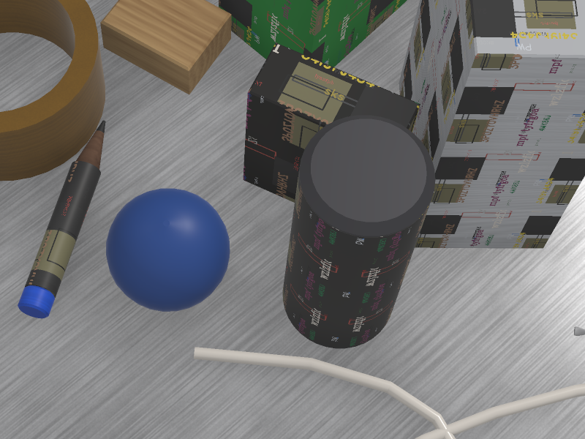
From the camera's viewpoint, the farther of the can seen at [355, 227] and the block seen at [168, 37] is the block.
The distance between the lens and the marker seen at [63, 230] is 0.61 metres.
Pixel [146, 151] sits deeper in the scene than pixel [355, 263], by 0.13 metres.
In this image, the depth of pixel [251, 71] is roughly 0.67 metres.
